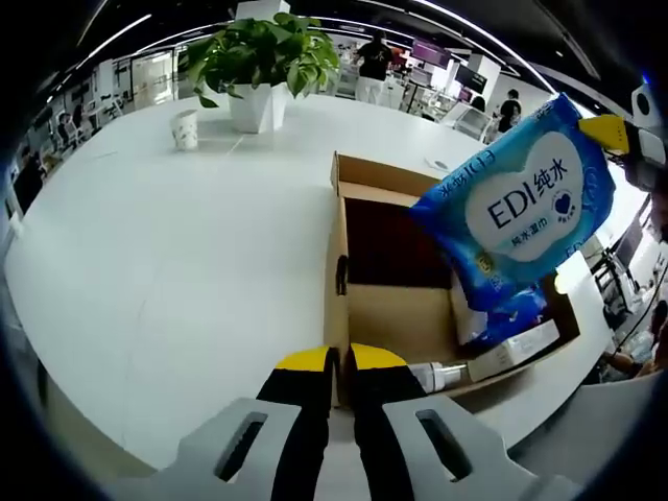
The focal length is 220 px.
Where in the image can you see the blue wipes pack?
[517,209]

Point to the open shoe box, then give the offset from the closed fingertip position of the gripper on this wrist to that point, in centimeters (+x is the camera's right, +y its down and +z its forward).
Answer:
[388,313], offset (5.0, 1.5, 8.7)

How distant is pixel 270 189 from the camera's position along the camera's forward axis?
1.028 ft

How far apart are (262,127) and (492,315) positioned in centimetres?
55.0

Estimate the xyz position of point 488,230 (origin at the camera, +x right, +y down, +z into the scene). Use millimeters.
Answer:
(105, -13, 131)

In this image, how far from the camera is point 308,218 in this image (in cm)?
28.5

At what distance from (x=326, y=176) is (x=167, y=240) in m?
0.267

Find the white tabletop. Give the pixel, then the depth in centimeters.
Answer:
[177,251], 21.4 centimeters

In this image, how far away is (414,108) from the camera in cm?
321.2

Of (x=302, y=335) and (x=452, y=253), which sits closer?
(x=452, y=253)

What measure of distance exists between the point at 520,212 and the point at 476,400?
194 millimetres

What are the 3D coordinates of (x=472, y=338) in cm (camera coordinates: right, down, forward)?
(13.1, 9.1, 17.9)

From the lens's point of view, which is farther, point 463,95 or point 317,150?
point 463,95

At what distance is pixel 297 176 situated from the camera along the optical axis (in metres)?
0.345

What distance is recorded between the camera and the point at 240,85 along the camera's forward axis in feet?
1.049

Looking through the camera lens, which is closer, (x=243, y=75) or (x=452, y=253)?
(x=452, y=253)

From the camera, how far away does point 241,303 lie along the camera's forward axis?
19.5 centimetres

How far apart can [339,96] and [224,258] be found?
10.126ft

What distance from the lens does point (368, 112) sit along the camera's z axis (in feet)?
2.428

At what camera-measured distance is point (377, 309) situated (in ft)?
0.697
